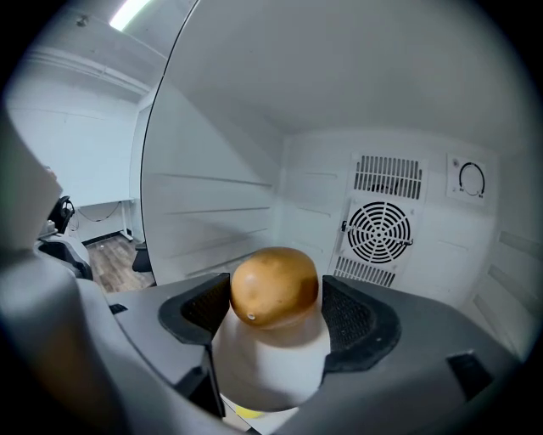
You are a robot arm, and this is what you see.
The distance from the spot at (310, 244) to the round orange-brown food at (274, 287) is 5.5 inches.
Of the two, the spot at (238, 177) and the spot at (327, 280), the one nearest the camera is the spot at (327, 280).
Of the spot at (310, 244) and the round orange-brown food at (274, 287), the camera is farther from the spot at (310, 244).
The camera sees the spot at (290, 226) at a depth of 8.7 inches.
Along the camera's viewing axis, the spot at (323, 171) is 6.9 inches out.
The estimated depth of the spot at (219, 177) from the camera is 6.0 inches.
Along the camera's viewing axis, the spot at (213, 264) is 6.5 inches out.
